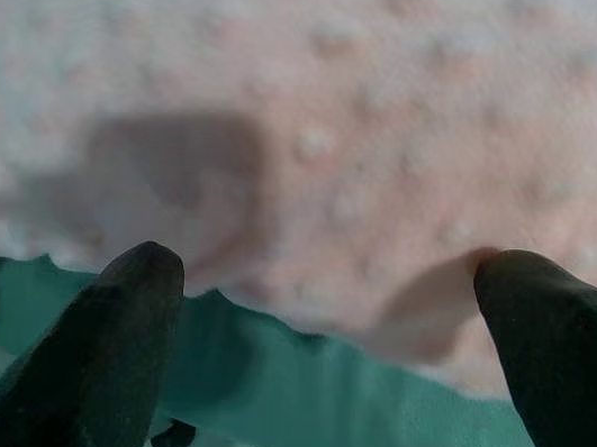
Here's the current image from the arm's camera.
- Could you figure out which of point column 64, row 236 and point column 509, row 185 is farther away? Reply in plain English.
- I'd go with point column 64, row 236.
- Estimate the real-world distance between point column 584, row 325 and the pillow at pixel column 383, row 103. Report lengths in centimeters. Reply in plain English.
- I'd say 5 cm.
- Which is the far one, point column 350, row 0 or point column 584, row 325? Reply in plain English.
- Point column 350, row 0 is deeper.
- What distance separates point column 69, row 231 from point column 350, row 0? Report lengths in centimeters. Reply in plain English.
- I'd say 10 cm.
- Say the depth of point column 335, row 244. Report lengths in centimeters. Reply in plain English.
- Maybe 11 cm.
